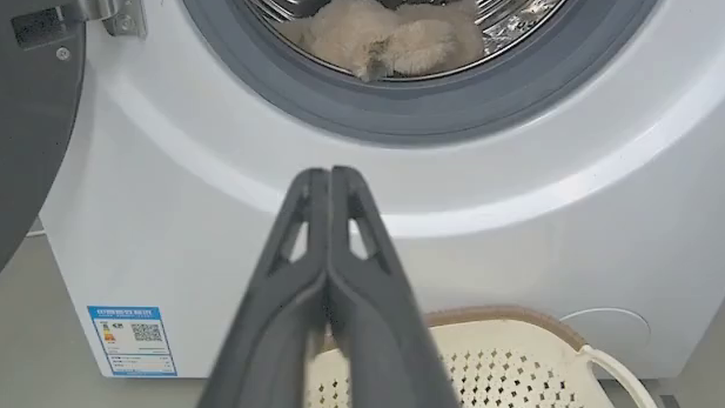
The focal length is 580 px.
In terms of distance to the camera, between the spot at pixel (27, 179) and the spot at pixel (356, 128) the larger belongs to the spot at pixel (356, 128).
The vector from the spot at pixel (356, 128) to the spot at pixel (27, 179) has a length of 23.1cm.
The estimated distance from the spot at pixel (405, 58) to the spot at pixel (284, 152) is 13.3cm.
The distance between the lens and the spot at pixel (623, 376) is 46.7cm.
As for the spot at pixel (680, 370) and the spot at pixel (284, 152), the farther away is the spot at pixel (680, 370).
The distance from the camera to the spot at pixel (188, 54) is 40.5cm.
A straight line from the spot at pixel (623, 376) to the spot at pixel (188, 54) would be 41.6cm long.
